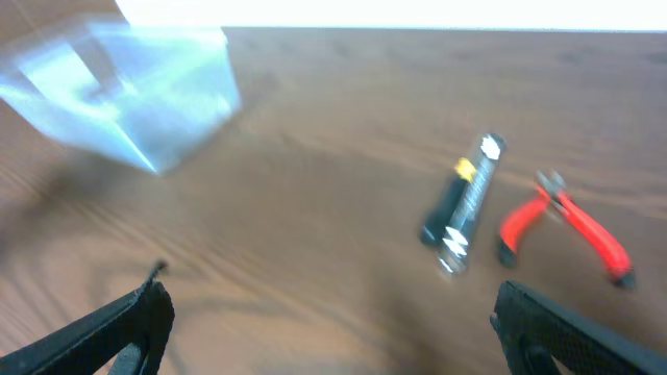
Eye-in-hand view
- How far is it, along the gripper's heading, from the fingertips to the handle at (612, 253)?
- ~12.2 cm
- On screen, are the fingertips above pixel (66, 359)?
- yes
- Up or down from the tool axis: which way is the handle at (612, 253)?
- down
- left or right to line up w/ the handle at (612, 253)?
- right
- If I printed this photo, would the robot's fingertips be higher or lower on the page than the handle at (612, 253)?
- lower
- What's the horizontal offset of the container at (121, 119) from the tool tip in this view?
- left: 21.2 cm
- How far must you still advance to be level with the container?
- ~26.1 cm
